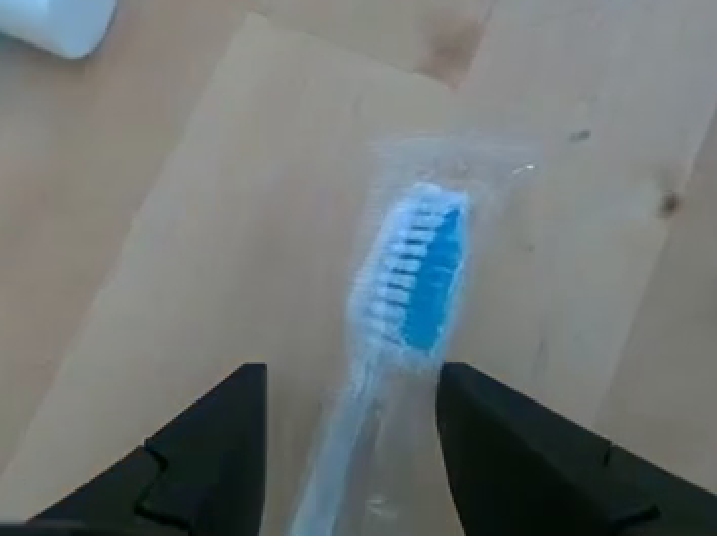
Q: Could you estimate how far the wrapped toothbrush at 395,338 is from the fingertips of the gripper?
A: approx. 1.1 centimeters
